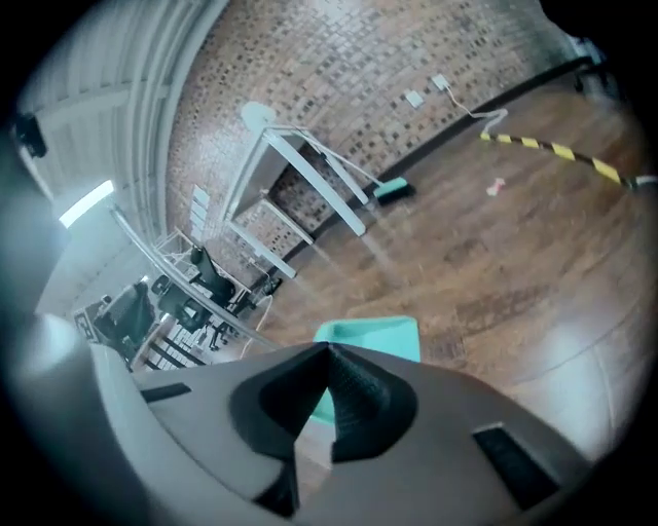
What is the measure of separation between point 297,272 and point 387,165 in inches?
43.16

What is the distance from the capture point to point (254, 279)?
8.088 ft

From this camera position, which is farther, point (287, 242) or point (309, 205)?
point (287, 242)

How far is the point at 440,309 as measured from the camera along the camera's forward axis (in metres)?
0.274

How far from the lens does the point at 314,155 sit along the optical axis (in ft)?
3.559

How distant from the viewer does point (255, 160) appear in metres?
0.671

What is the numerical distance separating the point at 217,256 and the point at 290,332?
2438mm

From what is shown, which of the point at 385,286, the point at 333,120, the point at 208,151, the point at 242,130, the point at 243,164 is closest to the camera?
the point at 385,286

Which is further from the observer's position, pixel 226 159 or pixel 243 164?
pixel 226 159

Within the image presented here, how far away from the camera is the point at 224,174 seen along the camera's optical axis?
1.327 meters

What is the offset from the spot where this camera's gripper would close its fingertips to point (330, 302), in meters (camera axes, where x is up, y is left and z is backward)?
(-0.108, -0.011, -0.501)

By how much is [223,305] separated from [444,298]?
6.394 ft

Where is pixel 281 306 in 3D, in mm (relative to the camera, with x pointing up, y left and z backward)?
(-301, 328, -1001)

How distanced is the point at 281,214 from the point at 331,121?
913 mm

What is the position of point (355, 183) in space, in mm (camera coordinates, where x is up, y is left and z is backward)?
(603, -195, -1098)

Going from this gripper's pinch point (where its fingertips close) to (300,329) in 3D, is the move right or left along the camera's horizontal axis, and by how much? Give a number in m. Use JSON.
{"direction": "left", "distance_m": 0.118}

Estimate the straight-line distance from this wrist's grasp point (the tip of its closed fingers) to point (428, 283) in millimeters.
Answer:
340

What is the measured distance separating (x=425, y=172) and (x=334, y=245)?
2.391ft

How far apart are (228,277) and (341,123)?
285.5 centimetres

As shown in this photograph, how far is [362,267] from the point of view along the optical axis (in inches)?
23.91

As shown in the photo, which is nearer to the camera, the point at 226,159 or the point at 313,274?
the point at 313,274

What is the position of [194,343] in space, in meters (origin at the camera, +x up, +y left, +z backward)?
(-2.045, 3.380, -2.881)

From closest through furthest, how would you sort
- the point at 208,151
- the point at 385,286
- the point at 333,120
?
the point at 385,286, the point at 333,120, the point at 208,151

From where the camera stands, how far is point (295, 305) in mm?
841

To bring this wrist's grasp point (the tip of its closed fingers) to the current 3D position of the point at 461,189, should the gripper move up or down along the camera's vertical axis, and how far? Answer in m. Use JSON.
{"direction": "up", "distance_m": 0.318}

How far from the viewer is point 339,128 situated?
91.6 cm

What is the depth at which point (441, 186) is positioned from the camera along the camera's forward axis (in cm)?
53.8
